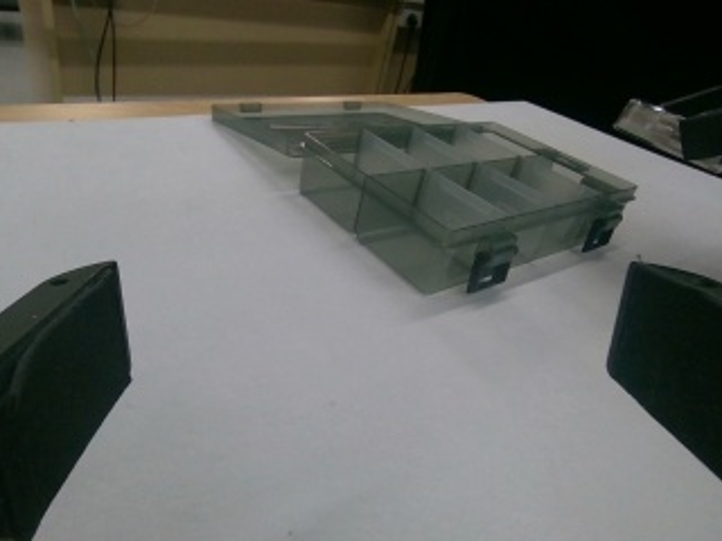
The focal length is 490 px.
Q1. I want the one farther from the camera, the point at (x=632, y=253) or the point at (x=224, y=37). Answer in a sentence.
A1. The point at (x=224, y=37) is the more distant one.

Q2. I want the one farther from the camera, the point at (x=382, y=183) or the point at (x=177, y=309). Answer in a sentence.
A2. The point at (x=382, y=183) is the more distant one.

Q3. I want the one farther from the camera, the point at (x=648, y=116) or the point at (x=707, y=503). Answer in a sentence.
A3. The point at (x=648, y=116) is the more distant one.

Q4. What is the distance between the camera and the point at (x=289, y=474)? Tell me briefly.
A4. Close to 16.0 cm.

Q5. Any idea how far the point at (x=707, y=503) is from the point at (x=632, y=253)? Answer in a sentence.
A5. It comes to 20.8 cm.

